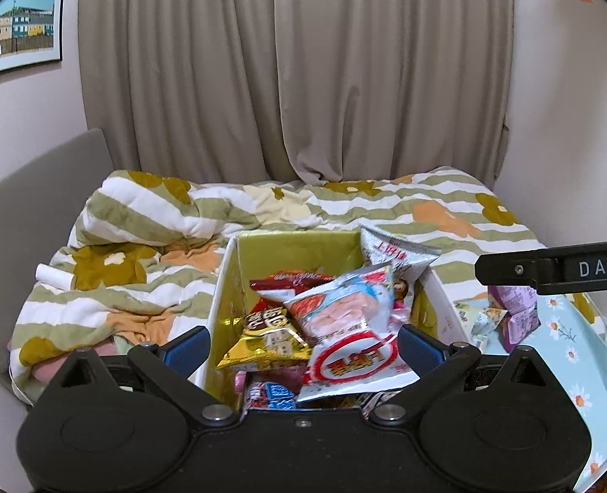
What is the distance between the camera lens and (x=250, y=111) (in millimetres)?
1240

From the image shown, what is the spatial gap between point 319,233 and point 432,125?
1.280 meters

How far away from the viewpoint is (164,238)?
824mm

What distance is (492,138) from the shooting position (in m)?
1.322

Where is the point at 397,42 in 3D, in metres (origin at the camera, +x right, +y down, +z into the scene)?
(0.433, -0.959, 1.071)

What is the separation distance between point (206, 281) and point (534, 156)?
5.087 feet

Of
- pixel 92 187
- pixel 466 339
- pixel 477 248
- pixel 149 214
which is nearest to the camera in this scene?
pixel 466 339

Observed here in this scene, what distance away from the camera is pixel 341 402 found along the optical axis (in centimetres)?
22.7

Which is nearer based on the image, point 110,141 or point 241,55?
point 241,55

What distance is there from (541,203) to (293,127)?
4.102 ft

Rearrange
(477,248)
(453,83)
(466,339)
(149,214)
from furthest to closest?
(453,83), (477,248), (149,214), (466,339)

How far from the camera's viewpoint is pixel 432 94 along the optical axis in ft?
4.027

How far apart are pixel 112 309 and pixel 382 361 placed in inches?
24.43

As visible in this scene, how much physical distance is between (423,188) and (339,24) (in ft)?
2.737

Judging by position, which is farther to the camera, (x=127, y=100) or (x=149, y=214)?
(x=127, y=100)

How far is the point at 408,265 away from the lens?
34.7cm

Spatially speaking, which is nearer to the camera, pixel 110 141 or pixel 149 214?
pixel 149 214

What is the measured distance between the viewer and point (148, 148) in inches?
50.28

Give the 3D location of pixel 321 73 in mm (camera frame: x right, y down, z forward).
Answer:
(76, -761, 1126)

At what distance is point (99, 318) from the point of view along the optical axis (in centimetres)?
53.5

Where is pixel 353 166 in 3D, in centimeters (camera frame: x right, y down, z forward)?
(24.6, -40.2, 141.0)

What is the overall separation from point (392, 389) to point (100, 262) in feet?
2.846

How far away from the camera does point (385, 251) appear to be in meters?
0.366
